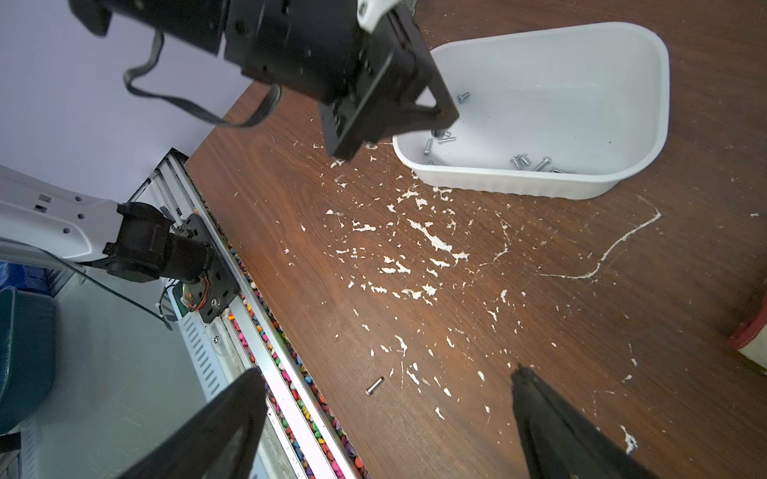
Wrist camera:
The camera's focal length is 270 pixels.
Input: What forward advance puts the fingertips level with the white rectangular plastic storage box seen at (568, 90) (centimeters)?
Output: Approx. 29.4 centimetres.
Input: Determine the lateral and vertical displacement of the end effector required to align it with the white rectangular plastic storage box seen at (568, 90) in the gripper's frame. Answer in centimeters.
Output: Right 21.4 centimetres, up 8.6 centimetres.
